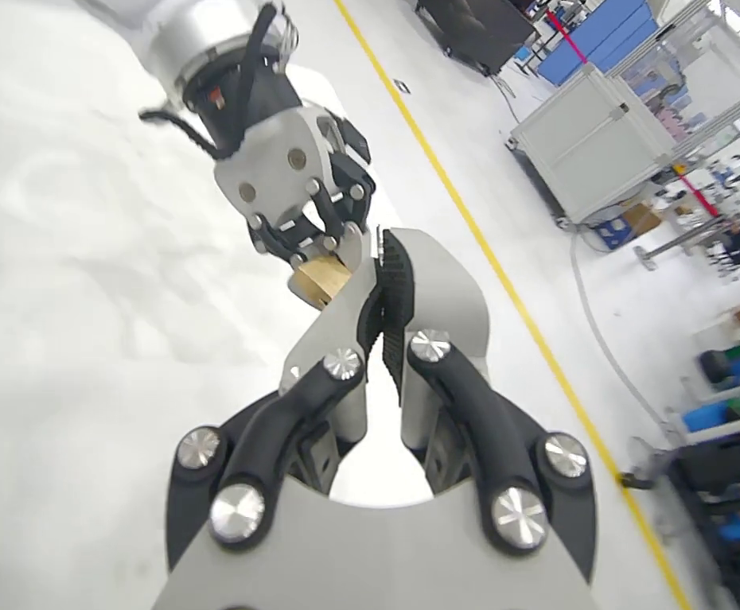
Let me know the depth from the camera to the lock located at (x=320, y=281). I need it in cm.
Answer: 20.9 cm
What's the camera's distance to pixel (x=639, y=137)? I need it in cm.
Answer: 234.1 cm
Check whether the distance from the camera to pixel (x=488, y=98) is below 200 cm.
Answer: No
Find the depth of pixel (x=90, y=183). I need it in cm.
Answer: 34.1 cm
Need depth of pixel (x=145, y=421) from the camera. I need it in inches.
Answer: 11.8 in
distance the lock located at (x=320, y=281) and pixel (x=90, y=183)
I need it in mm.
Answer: 300 mm
